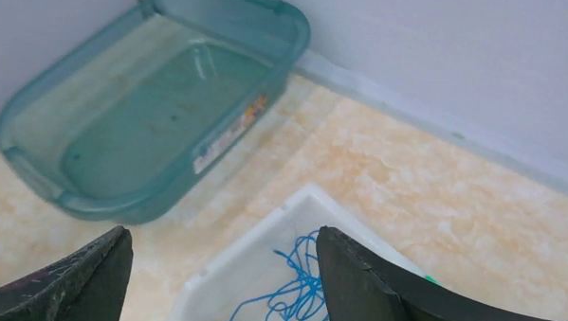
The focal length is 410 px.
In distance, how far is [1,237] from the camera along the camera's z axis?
0.431 m

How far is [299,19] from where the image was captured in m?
0.513

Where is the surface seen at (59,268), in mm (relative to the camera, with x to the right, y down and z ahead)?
(-56, 27, 95)

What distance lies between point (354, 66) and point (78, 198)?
376 mm

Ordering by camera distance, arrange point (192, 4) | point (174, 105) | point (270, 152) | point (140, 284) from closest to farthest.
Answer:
point (140, 284) < point (270, 152) < point (174, 105) < point (192, 4)

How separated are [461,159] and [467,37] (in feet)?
0.426

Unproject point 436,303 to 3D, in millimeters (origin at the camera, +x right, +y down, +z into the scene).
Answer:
(29, 28, 81)

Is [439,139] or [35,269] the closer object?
[35,269]

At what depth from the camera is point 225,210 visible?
446mm

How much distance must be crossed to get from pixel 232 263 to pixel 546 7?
13.44 inches

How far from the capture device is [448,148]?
48.8 centimetres

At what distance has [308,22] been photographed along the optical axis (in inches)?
21.61

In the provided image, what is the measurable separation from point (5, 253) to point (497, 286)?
50.5 centimetres

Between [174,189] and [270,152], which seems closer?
[174,189]

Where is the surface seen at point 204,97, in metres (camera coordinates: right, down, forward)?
(-0.109, -0.086, 0.553)

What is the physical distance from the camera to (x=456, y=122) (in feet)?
1.666

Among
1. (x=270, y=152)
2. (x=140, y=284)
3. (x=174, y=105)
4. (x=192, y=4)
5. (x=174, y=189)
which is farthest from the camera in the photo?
(x=192, y=4)

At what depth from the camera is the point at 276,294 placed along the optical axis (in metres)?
0.384

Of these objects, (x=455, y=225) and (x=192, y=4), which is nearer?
(x=455, y=225)

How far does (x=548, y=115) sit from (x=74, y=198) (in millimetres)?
469

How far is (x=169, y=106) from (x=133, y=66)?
11.3 centimetres

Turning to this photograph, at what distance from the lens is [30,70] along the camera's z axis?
590mm

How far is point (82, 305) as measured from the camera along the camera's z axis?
93mm
